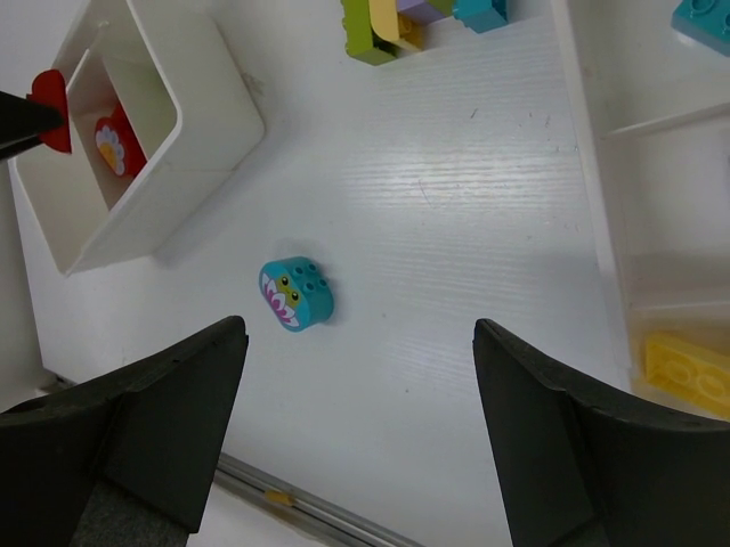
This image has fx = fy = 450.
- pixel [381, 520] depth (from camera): 39 centimetres.
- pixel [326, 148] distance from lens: 35 centimetres.
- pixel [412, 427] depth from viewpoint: 36 centimetres.
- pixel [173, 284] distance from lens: 50 centimetres.
